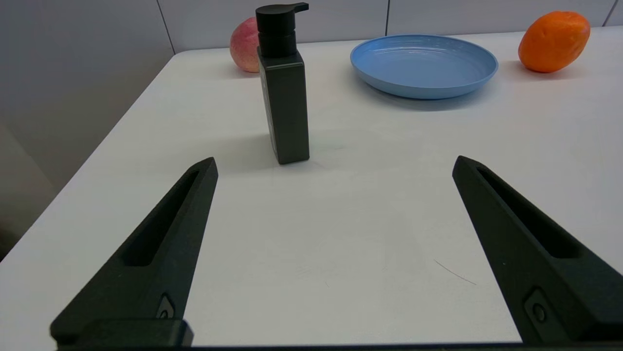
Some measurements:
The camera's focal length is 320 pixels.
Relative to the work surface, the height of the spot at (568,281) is 134 mm.
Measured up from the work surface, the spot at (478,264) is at 0 mm.
